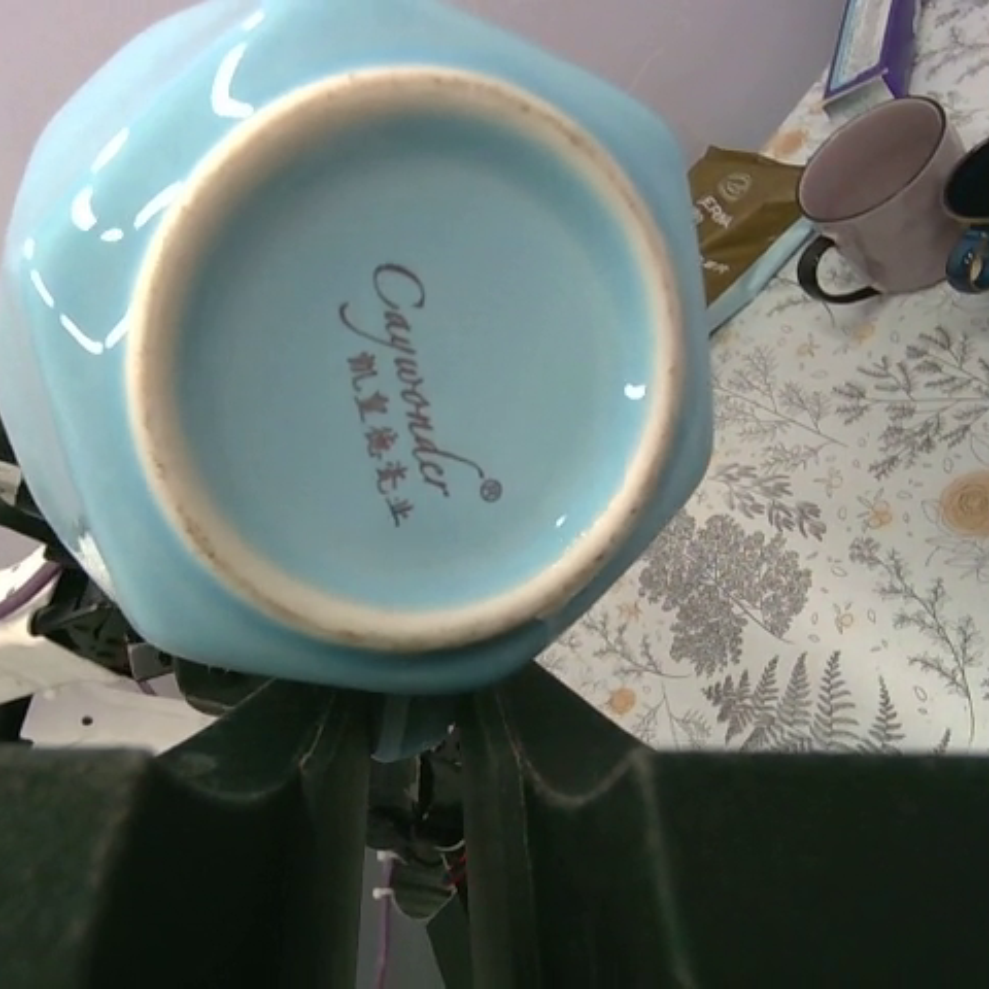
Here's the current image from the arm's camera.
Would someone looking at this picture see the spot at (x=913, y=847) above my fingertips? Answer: No.
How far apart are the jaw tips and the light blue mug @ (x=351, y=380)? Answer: 6.6 centimetres.
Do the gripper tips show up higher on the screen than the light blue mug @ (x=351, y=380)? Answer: No.
